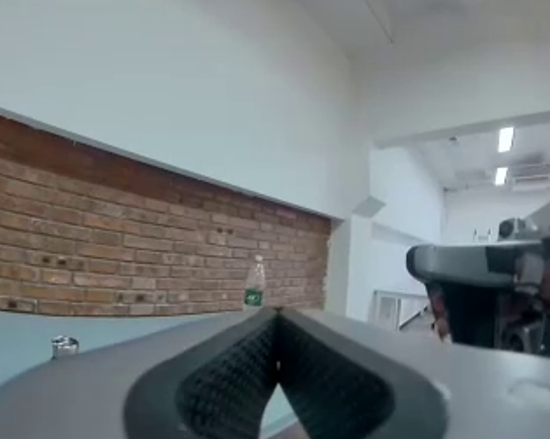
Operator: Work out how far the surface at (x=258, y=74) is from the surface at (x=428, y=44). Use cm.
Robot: 154 cm
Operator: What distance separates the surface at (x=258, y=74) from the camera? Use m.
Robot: 1.34 m
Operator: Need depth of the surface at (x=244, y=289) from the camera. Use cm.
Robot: 142 cm
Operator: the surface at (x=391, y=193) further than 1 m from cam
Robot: yes
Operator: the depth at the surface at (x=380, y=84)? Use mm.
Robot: 1952 mm
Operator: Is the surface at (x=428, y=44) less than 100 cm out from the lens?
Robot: no
